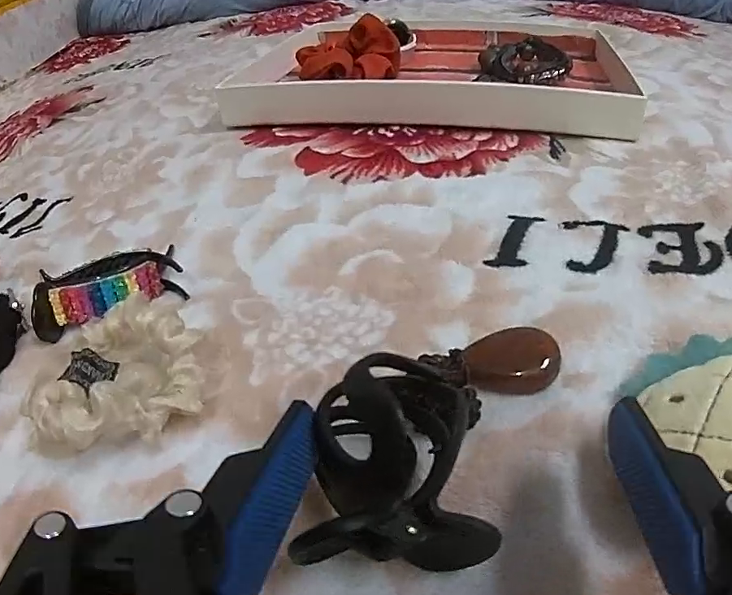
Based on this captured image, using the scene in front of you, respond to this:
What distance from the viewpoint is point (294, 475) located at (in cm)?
10.4

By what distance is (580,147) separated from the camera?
0.306 metres

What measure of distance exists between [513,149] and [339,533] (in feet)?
0.903

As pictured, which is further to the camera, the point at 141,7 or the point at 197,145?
the point at 141,7

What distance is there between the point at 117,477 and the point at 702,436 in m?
0.172

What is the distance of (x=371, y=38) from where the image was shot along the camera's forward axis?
404 millimetres

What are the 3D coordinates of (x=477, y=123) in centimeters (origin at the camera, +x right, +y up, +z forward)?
(7.6, 12.2, 33.2)

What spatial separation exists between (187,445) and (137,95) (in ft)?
1.691

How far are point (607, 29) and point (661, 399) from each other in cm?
59.0

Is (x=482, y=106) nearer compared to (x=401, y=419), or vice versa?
(x=401, y=419)

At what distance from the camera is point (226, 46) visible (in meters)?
0.657

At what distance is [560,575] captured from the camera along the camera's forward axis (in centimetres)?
10.6

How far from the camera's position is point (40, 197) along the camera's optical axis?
0.351 metres

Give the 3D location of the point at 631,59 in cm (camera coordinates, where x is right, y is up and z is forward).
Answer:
(27.7, 25.8, 43.9)

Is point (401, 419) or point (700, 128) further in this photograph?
point (700, 128)

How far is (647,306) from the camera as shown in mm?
182

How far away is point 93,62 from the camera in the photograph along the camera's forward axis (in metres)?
0.866
